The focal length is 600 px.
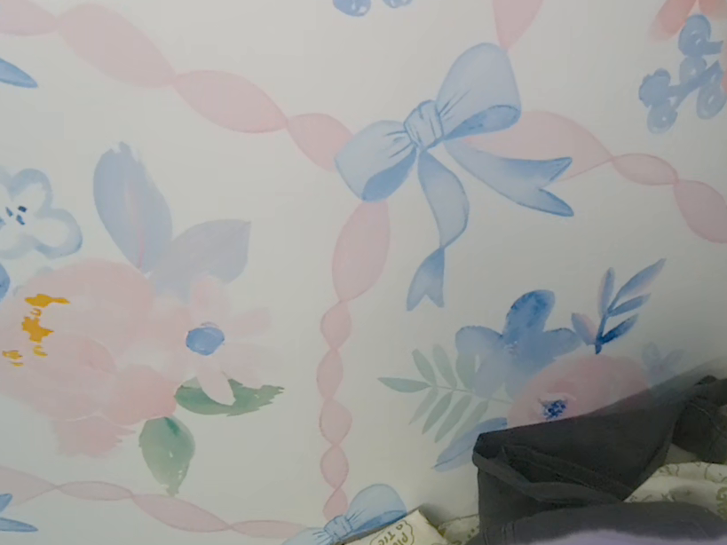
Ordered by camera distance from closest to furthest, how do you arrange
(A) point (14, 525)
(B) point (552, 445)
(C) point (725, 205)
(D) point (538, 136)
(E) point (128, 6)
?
(E) point (128, 6)
(D) point (538, 136)
(C) point (725, 205)
(B) point (552, 445)
(A) point (14, 525)

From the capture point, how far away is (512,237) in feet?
1.57

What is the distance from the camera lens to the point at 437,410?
56.8 centimetres

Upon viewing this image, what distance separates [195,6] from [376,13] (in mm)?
111

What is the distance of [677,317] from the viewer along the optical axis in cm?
52.4

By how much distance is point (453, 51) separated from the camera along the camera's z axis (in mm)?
407

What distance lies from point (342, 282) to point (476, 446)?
211 millimetres

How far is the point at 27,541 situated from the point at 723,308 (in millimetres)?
688

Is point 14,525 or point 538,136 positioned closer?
point 538,136

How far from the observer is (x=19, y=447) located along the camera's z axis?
22.19 inches

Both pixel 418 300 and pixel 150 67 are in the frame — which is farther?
pixel 418 300

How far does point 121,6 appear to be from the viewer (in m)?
0.40

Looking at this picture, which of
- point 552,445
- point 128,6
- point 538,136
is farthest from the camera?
point 552,445

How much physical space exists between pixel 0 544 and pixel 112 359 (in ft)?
0.78

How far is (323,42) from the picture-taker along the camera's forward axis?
40.5cm

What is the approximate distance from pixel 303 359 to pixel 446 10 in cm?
29.1

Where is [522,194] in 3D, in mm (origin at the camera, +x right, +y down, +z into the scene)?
(128, -58, 461)

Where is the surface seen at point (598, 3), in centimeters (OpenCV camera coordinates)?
(16.2, -17.4, 39.0)

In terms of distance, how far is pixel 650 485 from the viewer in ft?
1.47

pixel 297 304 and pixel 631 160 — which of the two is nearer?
pixel 631 160

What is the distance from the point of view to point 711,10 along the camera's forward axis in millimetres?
391

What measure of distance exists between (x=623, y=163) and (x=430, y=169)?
0.16m

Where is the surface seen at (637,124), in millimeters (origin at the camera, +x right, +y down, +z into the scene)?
(212, -107, 432)
